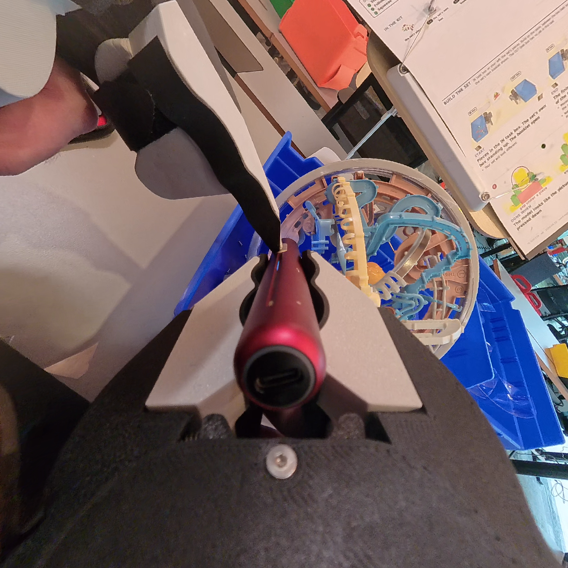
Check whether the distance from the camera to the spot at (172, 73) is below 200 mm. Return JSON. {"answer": true}
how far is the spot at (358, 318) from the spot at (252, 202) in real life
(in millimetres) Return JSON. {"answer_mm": 73}
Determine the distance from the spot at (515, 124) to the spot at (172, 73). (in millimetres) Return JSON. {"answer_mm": 440}
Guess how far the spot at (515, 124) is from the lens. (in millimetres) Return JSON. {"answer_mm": 335}
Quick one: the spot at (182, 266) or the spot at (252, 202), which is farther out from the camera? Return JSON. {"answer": "spot at (182, 266)"}
